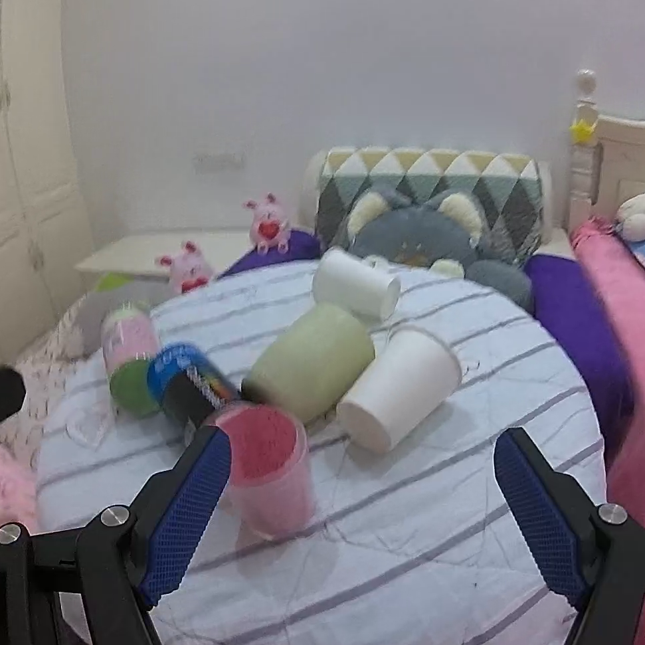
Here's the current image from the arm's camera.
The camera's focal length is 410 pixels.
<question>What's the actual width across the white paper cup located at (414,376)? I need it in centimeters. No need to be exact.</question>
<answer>6 centimeters wide.</answer>
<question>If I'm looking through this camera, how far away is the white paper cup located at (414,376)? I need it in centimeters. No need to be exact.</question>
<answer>That's 30 centimeters.</answer>
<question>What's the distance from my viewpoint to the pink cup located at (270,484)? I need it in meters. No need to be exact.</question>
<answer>Roughly 0.21 meters from the viewpoint.</answer>
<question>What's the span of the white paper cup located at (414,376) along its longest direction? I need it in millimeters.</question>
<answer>around 102 millimeters</answer>
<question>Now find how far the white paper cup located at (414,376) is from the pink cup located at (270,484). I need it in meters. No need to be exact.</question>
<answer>The distance is about 0.14 meters.</answer>
